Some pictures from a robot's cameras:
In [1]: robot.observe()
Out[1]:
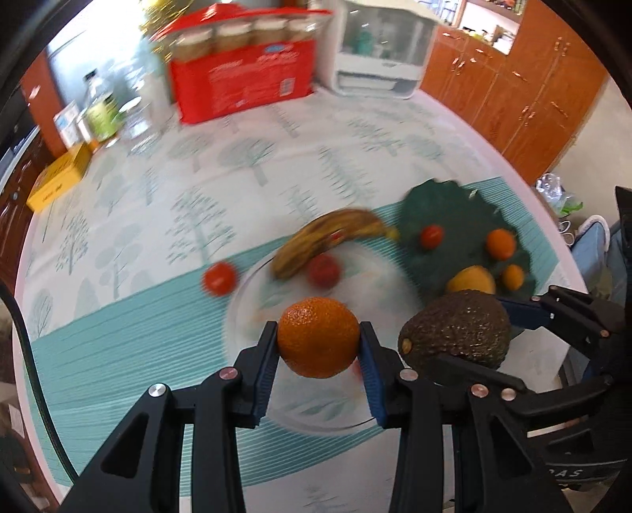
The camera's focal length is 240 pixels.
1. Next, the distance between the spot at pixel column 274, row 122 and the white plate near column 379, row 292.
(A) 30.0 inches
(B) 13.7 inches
(B) 13.7 inches
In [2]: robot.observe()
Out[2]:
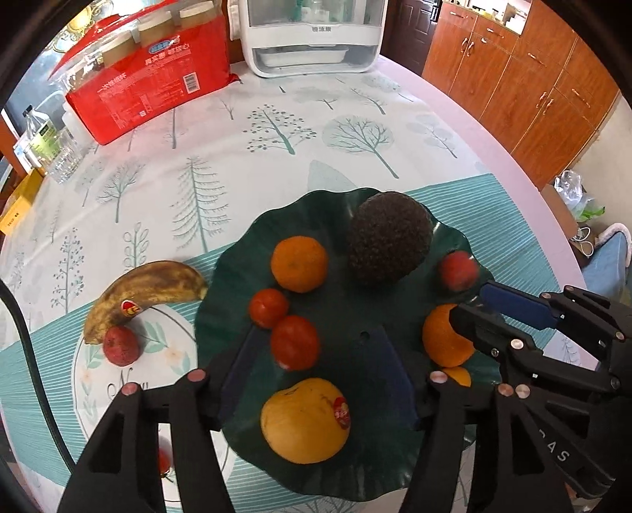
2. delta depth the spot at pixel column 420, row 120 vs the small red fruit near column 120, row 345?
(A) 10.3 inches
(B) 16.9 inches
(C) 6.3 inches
(C) 6.3 inches
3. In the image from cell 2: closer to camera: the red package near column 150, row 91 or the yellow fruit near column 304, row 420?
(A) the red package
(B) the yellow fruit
(B) the yellow fruit
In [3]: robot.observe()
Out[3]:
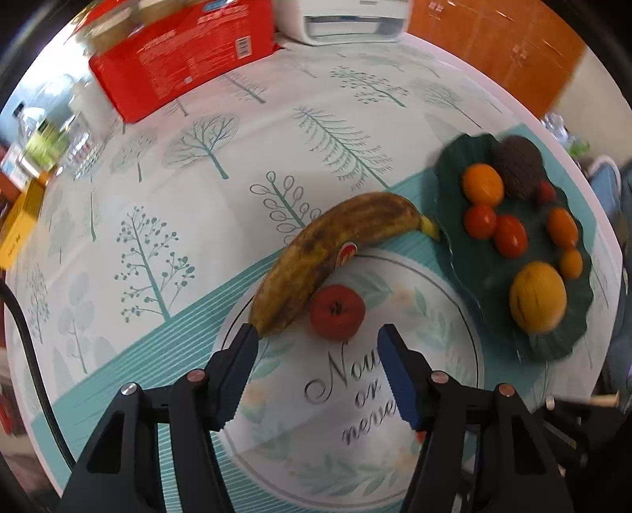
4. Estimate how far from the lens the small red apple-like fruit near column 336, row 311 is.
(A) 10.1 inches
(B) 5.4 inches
(B) 5.4 inches
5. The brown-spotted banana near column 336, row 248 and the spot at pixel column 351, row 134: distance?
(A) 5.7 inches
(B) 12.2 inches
(A) 5.7 inches
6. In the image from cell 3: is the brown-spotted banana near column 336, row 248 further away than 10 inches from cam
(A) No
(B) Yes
(A) No
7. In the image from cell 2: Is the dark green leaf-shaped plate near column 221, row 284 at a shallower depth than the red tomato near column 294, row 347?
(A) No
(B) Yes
(A) No
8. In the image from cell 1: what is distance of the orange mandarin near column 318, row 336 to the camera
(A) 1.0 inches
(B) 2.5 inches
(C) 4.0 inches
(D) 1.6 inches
(C) 4.0 inches
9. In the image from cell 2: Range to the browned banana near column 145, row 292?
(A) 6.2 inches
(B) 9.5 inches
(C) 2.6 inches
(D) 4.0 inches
(A) 6.2 inches
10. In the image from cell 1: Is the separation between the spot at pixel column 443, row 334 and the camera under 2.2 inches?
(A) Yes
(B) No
(B) No
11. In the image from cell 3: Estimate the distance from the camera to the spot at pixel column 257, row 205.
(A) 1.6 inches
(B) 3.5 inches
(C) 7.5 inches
(C) 7.5 inches
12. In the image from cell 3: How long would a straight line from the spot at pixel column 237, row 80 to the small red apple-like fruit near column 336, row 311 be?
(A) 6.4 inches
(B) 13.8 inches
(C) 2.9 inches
(B) 13.8 inches
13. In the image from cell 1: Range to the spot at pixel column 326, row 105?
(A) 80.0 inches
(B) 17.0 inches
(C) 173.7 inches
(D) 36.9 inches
(B) 17.0 inches
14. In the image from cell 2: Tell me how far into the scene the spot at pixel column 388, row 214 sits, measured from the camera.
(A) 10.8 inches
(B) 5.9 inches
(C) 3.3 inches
(B) 5.9 inches
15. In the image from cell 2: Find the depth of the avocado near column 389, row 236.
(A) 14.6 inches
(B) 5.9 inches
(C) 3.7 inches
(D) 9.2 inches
(B) 5.9 inches
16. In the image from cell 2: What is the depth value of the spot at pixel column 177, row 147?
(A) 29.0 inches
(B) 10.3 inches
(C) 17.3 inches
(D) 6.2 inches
(B) 10.3 inches
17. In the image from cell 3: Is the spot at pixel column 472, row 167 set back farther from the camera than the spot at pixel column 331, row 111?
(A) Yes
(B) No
(B) No
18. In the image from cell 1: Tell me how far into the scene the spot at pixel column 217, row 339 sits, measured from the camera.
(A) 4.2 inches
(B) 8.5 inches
(B) 8.5 inches
